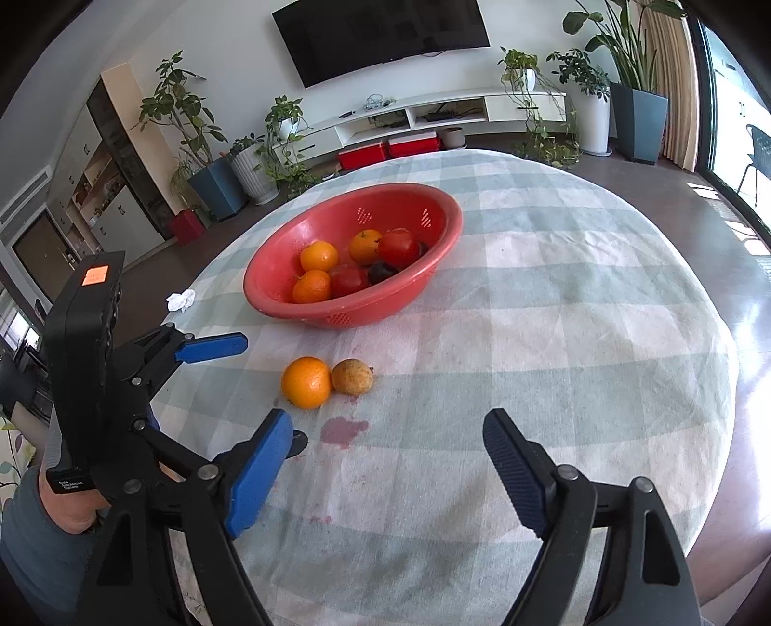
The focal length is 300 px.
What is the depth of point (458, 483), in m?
0.15
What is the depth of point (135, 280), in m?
2.45
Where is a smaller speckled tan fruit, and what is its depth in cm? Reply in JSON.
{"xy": [352, 374], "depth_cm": 19.1}
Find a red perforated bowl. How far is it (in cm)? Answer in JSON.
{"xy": [429, 212], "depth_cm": 26.1}
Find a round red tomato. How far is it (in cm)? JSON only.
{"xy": [397, 246], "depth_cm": 22.9}
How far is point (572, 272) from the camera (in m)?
0.22
